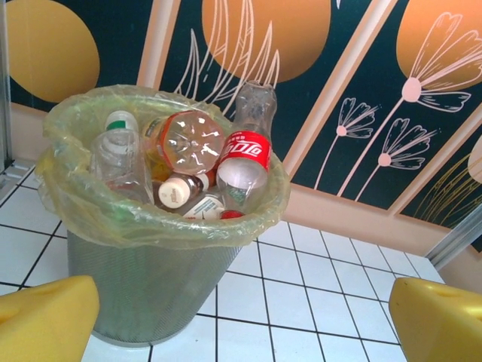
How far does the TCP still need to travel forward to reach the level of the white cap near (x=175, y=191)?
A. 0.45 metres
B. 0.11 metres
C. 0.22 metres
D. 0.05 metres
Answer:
C
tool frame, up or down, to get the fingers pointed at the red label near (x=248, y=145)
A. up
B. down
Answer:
B
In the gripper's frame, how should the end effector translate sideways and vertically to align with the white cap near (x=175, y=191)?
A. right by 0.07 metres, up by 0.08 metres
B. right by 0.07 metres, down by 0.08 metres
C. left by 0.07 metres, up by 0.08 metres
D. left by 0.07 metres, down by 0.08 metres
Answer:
D
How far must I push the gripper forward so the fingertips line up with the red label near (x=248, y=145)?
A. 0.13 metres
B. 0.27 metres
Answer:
B
